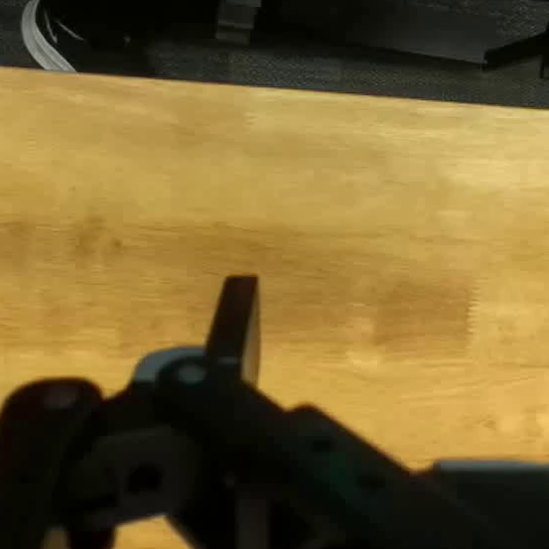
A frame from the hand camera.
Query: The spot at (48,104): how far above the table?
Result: 0.0 inches.
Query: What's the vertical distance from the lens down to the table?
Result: 15.8 inches.
